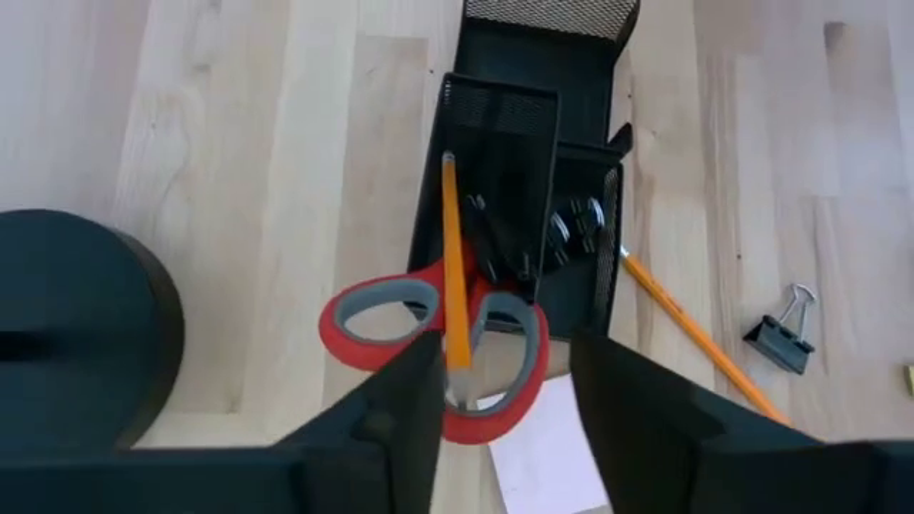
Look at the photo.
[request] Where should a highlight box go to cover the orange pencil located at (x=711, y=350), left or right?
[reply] right
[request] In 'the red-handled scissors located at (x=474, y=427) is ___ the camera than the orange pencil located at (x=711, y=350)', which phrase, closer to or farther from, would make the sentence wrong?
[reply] farther from
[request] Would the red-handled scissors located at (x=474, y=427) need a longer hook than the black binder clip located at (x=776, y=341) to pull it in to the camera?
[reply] no
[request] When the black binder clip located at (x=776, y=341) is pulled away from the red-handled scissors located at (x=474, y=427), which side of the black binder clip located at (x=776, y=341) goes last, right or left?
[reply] left
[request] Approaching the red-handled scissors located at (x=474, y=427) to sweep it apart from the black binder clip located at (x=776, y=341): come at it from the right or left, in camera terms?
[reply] right
